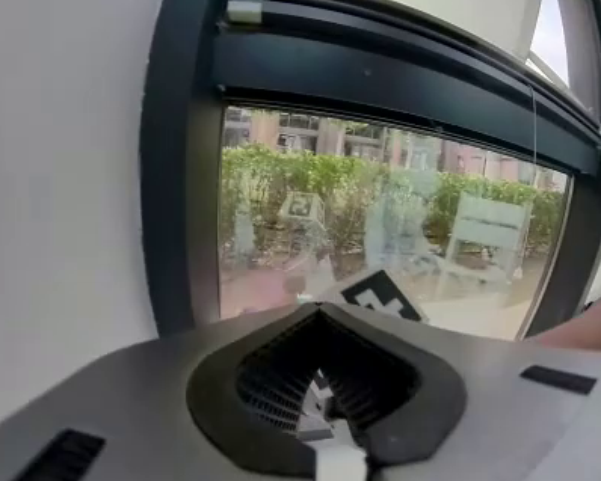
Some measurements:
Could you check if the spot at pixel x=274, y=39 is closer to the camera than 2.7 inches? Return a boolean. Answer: false
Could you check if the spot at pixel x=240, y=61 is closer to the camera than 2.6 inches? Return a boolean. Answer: false
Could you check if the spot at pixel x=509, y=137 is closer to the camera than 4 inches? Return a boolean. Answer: false
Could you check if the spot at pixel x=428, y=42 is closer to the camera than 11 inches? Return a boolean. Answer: true
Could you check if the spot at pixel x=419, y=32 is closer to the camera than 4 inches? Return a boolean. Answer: false
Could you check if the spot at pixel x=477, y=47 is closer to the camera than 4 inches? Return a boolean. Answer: false
